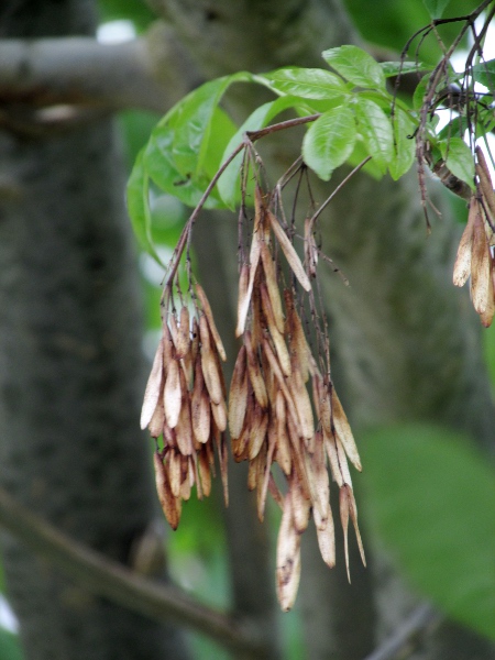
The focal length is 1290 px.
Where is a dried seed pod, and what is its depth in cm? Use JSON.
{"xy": [287, 558], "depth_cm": 41.0}
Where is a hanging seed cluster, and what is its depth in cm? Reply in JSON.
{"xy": [256, 405], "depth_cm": 43.0}
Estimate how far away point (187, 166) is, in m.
0.554
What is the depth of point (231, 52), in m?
0.638
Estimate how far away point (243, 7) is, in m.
0.611
